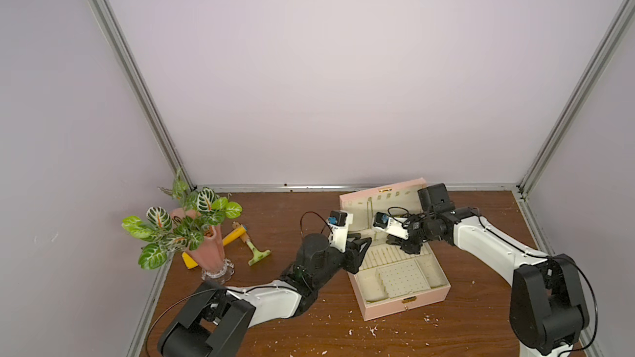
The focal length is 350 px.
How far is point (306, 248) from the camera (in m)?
0.708
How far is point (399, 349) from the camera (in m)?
0.882
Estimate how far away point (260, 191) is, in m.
1.249
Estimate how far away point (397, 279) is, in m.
0.926
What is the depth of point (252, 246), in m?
1.073
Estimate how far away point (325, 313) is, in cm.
94.3
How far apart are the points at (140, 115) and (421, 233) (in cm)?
83.9
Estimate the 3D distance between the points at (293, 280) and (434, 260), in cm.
41.8
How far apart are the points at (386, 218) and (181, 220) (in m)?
0.506
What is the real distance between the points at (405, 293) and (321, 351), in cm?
25.6
